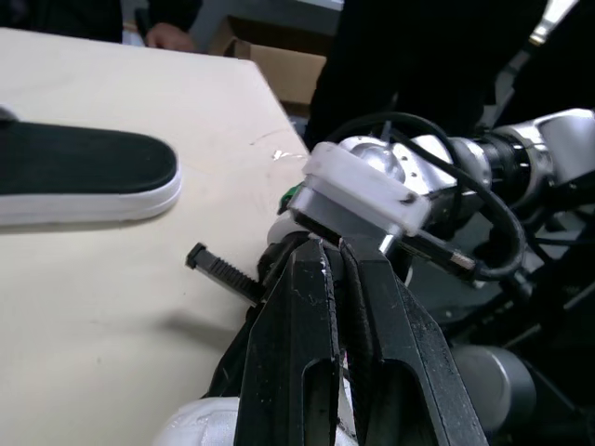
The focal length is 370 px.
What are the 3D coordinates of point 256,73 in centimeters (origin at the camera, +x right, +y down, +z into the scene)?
(-6.7, -23.7, 57.6)

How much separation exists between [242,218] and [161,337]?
0.115m

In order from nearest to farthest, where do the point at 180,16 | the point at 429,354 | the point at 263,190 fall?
the point at 429,354
the point at 263,190
the point at 180,16

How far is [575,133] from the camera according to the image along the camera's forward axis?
27.0cm

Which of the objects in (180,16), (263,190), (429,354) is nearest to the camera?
(429,354)

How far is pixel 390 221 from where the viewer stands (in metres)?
0.132

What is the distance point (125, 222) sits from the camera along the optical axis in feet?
0.856

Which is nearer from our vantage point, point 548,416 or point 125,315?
point 125,315

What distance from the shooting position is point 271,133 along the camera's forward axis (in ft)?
1.345

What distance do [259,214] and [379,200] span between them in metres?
0.183

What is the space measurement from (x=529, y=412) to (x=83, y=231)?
404mm

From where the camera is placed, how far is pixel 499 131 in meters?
0.288

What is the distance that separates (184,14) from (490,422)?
87.9cm

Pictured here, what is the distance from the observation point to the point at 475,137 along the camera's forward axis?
278 mm

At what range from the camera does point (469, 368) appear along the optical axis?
0.372 m

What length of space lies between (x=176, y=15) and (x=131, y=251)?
716mm

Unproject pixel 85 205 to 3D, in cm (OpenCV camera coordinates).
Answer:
(-13.8, -1.2, 23.7)

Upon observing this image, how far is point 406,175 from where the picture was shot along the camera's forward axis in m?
0.217

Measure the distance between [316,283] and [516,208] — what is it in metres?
0.281

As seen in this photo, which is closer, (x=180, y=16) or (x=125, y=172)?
(x=125, y=172)

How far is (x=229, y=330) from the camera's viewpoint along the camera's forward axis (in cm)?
22.1

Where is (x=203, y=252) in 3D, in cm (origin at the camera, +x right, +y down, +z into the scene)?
(-5.3, 1.6, 20.3)

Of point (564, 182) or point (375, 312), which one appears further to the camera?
point (564, 182)
